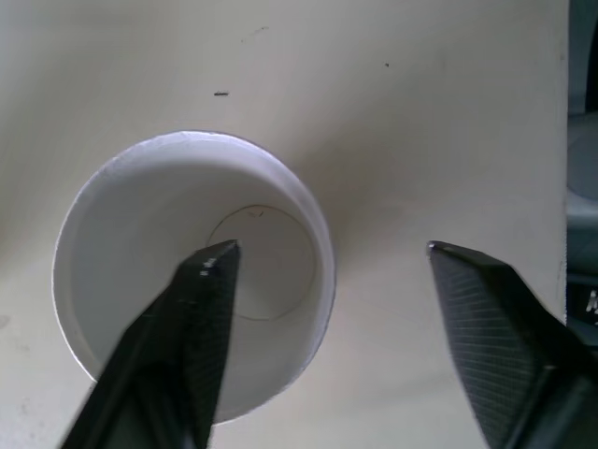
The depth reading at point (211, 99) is 18.1 cm.
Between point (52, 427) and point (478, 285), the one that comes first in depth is point (478, 285).
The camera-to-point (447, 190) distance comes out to 16.9 cm.
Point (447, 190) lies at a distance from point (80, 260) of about 14.8 cm.
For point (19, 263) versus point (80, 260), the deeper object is point (19, 263).
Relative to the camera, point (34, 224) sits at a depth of 19.2 cm.
